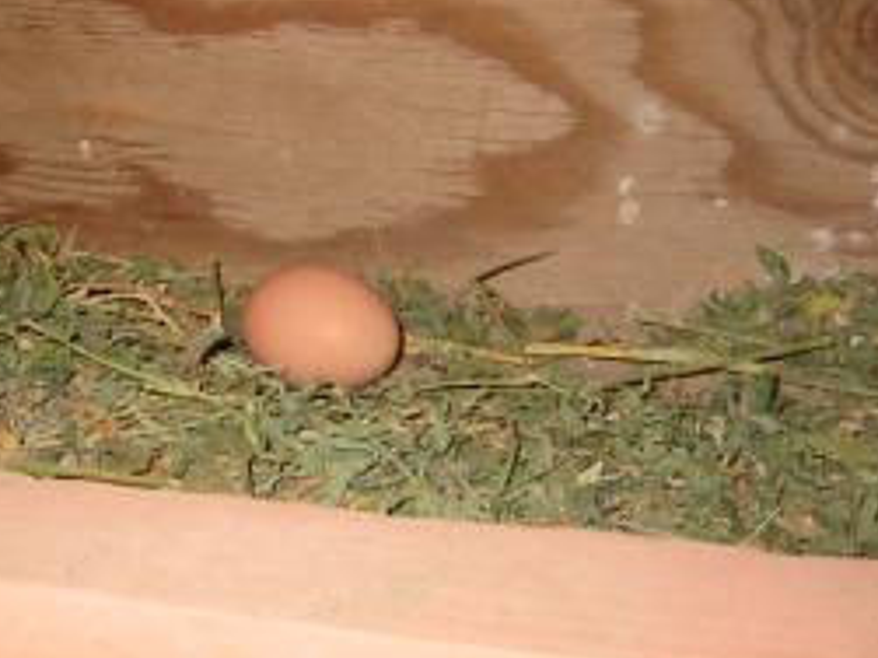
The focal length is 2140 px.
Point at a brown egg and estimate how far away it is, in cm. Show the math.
Pixel: (320, 327)
Edge pixels: (243, 309), (400, 344)
Span in the image = sqrt((400 - 243)^2 + (344 - 309)^2) = 161 px
Real span: about 5.5 cm
Depth = focal length * real span / span in the image = 2140 * 5.5 / 161 = 73.1 cm
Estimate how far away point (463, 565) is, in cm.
53.8
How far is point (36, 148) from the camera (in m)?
0.818
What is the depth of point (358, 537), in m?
0.548
